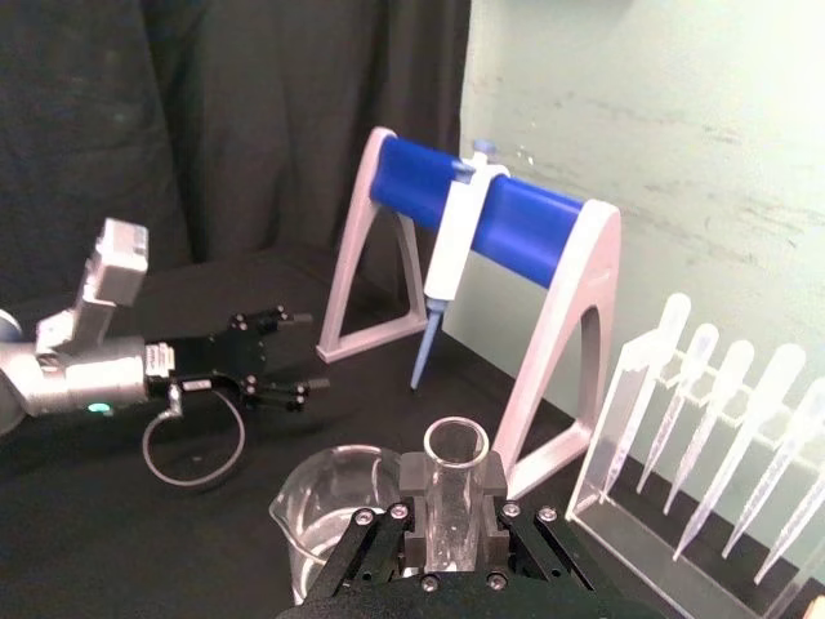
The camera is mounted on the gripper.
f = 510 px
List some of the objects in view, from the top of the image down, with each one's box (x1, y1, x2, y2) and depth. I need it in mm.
blue and white pipette stand: [317, 128, 621, 498], 480 mm
plastic transfer pipette: [410, 141, 508, 389], 422 mm
white micropipette: [599, 293, 691, 502], 340 mm
white micropipette: [637, 324, 719, 493], 334 mm
white micropipette: [664, 340, 754, 515], 317 mm
white micropipette: [673, 344, 806, 561], 292 mm
glass beaker: [269, 445, 400, 604], 356 mm

